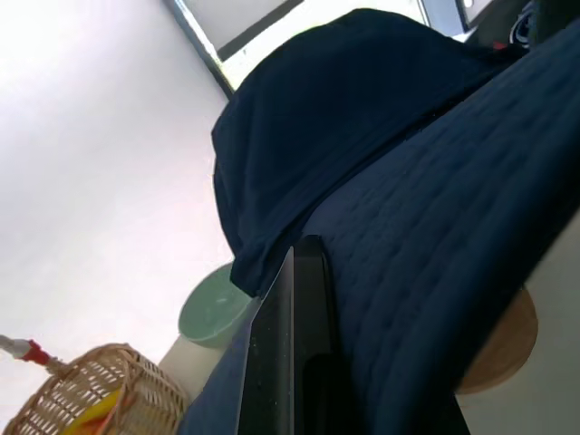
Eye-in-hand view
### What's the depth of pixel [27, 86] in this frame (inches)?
Around 26.3 inches.

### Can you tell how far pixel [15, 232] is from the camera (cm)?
Roughly 61.6 centimeters from the viewpoint.

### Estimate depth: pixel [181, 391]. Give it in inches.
16.0 inches or so.

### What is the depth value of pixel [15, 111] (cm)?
The depth is 64.7 centimeters.

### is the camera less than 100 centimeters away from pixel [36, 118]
Yes.

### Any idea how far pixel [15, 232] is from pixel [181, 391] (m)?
Best guess: 0.449 meters.

